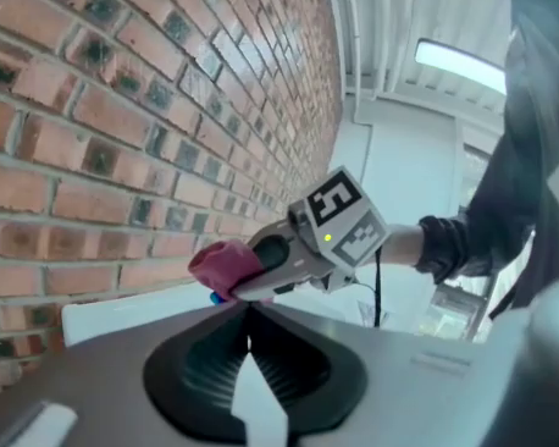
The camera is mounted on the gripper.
<question>The point at column 226, row 265 is it farther from camera than point column 337, row 60? Answer yes or no.</question>
<answer>No.</answer>
<question>Estimate the distance from the camera to point column 381, row 155. Don't use digits.</question>
<answer>One thousand seven hundred ninety-nine millimetres.</answer>
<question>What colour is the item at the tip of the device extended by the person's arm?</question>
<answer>The item at the tip of the device is pink.</answer>
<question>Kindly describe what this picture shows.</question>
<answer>The picture shows a person in a dark sleeve extending a marker-bearing device with a pink item at its tip over a grey surface, with a brick wall on the left and a bright room behind.</answer>
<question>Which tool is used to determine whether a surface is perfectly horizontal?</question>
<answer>A spirit level</answer>
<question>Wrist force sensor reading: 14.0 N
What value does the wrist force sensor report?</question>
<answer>The wrist force sensor reports 14.0 N.</answer>
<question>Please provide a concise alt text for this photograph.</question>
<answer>A hand-held device bearing black-and-white markers extends over a grey surface beside a brick wall.</answer>
<question>From where this photo was taken, how far away is point column 103, row 90? Don't use digits.</question>
<answer>One hundred thirty millimetres.</answer>
